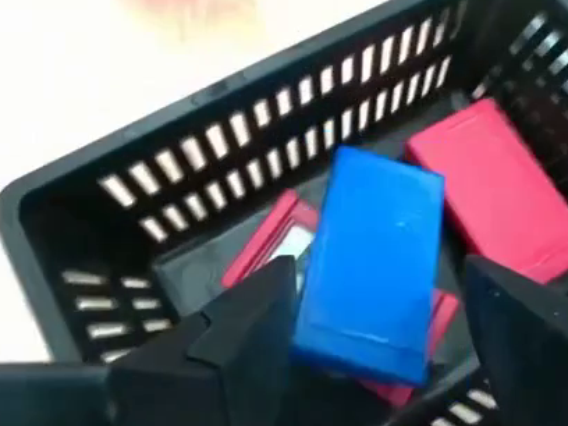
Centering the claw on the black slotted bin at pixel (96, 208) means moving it 6.6 centimeters left and 1.6 centimeters up.
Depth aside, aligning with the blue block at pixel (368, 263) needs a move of 0.2 centimeters left and 0.2 centimeters up.
